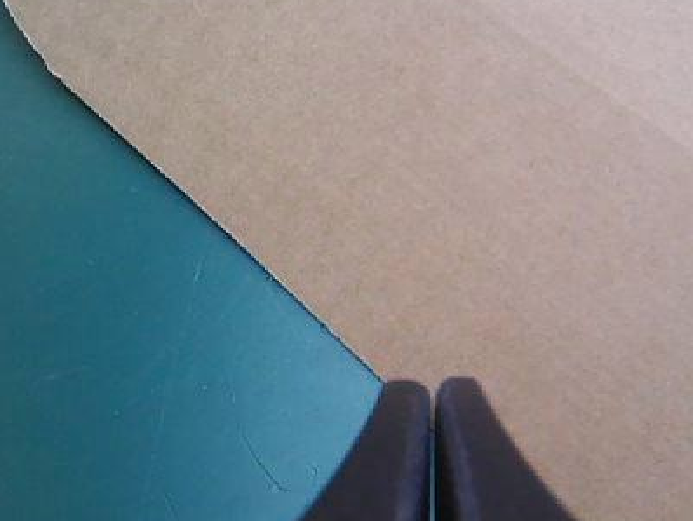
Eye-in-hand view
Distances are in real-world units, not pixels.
dist the spot at pixel (383,150) to the spot at pixel (427,309): 4.8 centimetres.
distance camera to the spot at pixel (86,351): 25.0 centimetres.
the spot at pixel (662,471) depth estimate: 20.6 centimetres.
3D distance between the spot at pixel (86,351) and the spot at pixel (127,514): 4.7 centimetres.
spatial distance the spot at pixel (662,471) to the spot at pixel (126,337): 14.8 centimetres.
